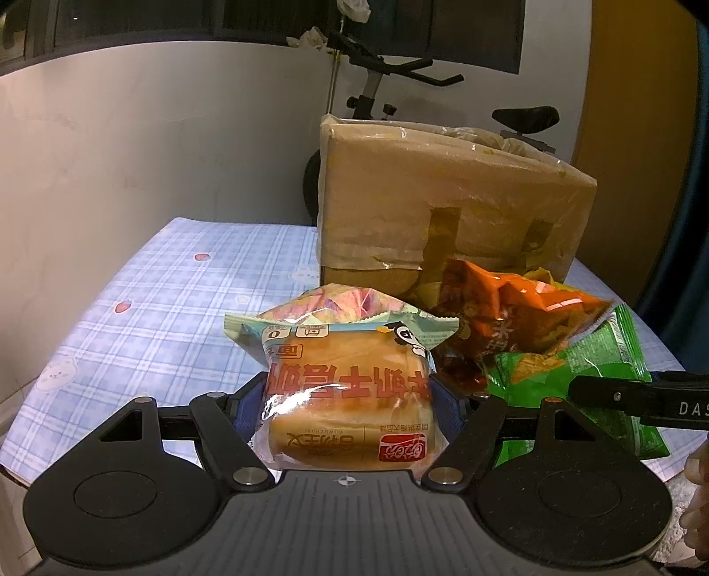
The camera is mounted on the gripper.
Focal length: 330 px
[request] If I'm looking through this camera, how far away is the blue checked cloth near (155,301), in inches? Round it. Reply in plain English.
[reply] The blue checked cloth near (155,301) appears at a camera distance of 15 inches.
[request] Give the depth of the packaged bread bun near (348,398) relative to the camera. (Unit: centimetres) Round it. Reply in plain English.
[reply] The range from the camera to the packaged bread bun near (348,398) is 10 centimetres.
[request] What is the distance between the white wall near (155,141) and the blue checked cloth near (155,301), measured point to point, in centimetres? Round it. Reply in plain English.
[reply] The real-world distance between the white wall near (155,141) and the blue checked cloth near (155,301) is approximately 88 centimetres.
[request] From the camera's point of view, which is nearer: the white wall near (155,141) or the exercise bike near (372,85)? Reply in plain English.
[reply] In this photo, of the white wall near (155,141) and the exercise bike near (372,85), the one closer to the camera is the white wall.
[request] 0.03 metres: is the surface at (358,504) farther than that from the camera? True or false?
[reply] true
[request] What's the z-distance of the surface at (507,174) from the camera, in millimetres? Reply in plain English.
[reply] Seen from the camera, the surface at (507,174) lies at a depth of 244 millimetres.
